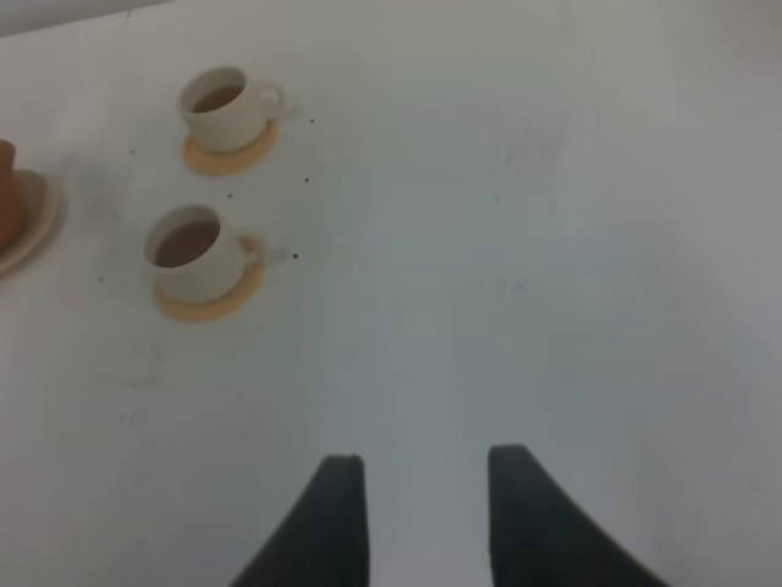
What side-to-side motion aligns the claw with the teacups seen at x=191, y=252?
Answer: Left by 13.6 centimetres.
How much reach is still needed along the approach axis to get level with the teacups seen at x=191, y=252?
Answer: Roughly 37.3 centimetres.
